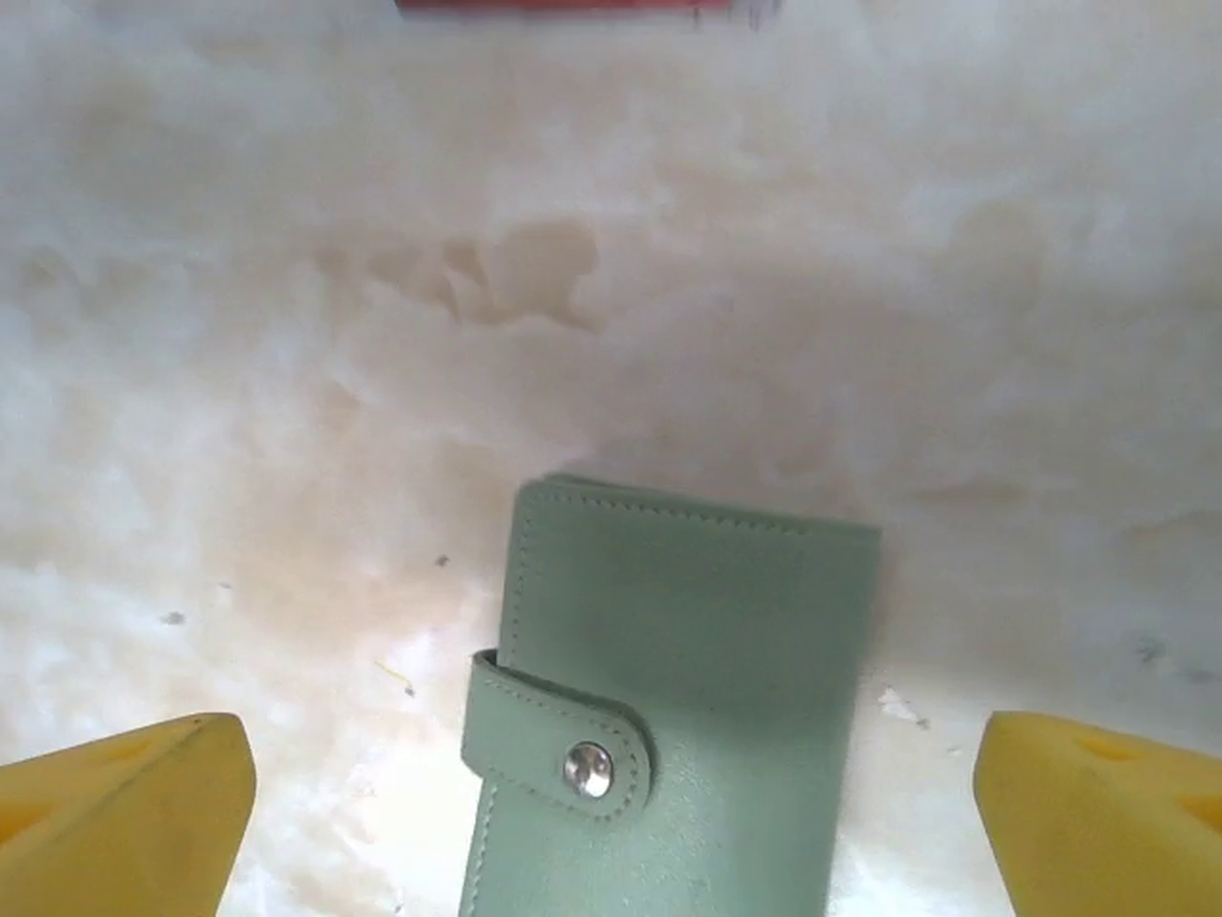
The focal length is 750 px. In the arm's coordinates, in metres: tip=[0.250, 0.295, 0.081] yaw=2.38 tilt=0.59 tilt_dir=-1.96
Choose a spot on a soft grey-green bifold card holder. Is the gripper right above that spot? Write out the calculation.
Soft grey-green bifold card holder: at (659, 705)
Where the gripper would land: (679, 677)
Offset right in the picture ≈ -0.004 m
Offset up in the picture ≈ -0.005 m
Picture right, in the arm's axes = (cos(yaw), sin(yaw)) = (cos(2.38), sin(2.38)) = (-0.724, 0.690)
Picture up, in the arm's axes = (-sin(yaw), cos(yaw)) = (-0.690, -0.724)
Move = offset right × picture right + offset up × picture up = -0.004 × (-0.724, 0.690) + (-0.005) × (-0.690, -0.724) = (0.006, 0.001) m
New position = tip + move = (0.250, 0.295) + (0.006, 0.001) = (0.256, 0.296) m
Length of the move = √(0.006² + 0.001²) = 0.006 m
Lined up (within 0.02 m)? 0.006 < 0.02, so yes
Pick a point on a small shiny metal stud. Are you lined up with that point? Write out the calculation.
Small shiny metal stud: at (587, 763)
Where the gripper would land: (679, 677)
Offset right in the picture ≈ -0.017 m
Offset up in the picture ≈ -0.015 m
Picture right, in the arm's axes = (cos(yaw), sin(yaw)) = (cos(2.38), sin(2.38)) = (-0.724, 0.690)
Picture up, in the arm's axes = (-sin(yaw), cos(yaw)) = (-0.690, -0.724)
Move = offset right × picture right + offset up × picture up = -0.017 × (-0.724, 0.690) + (-0.015) × (-0.690, -0.724) = (0.023, -0.001) m
New position = tip + move = (0.250, 0.295) + (0.023, -0.001) = (0.273, 0.294) m
Length of the move = √(0.023² + (-0.001)²) = 0.023 m
Lined up (within 0.02 m)? 0.023 ≥ 0.02, so no
